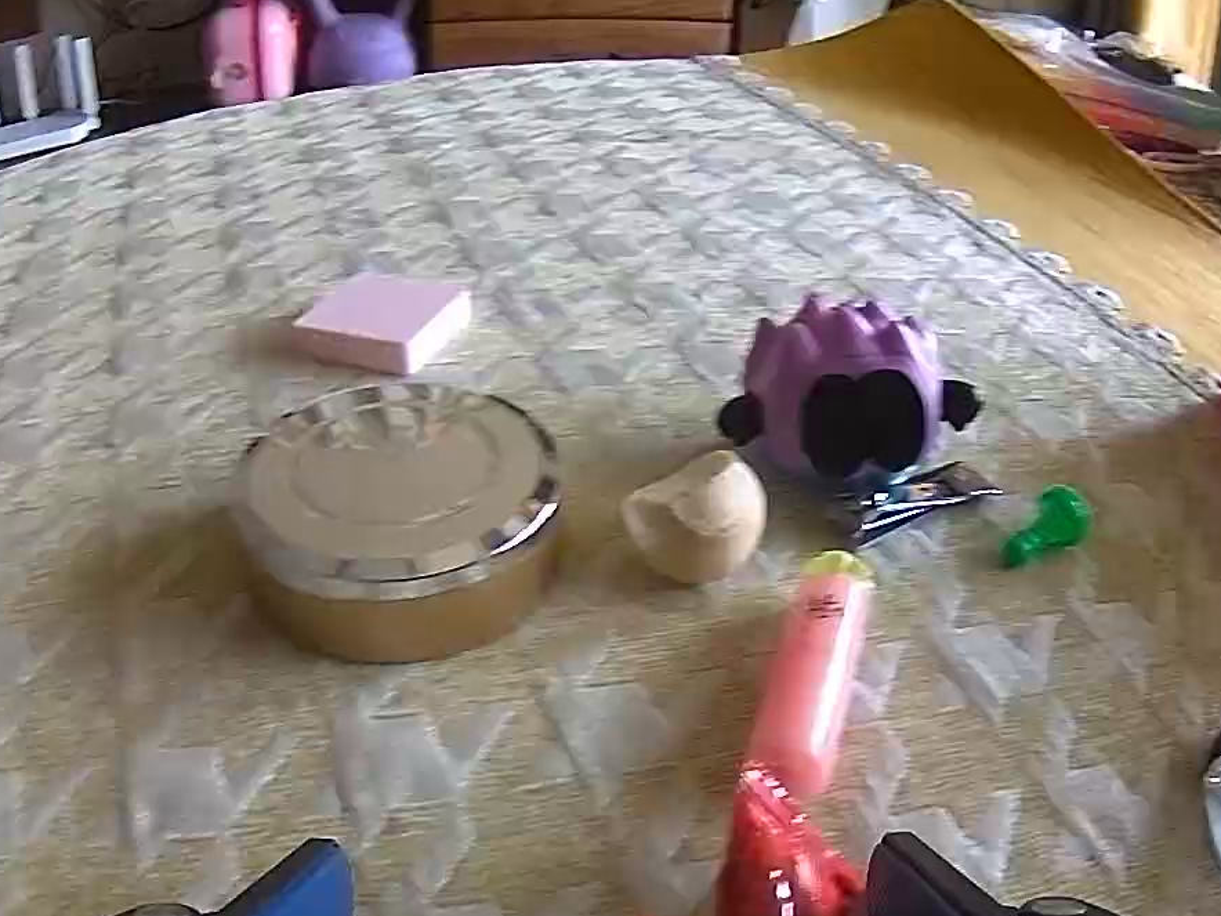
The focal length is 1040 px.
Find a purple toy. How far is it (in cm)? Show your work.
Position in the image: (848, 401)
Endpoints: (749, 349), (939, 432)
Apparent size = √((939 - 749)² + (432 - 349)²) = 207 px
True size ≈ 5.2 cm
Depth = focal length · true size / apparent size = 1040 · 5.2 / 207 = 26.1 cm
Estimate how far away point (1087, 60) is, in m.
0.579
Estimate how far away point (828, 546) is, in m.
0.250
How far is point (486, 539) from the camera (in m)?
0.209
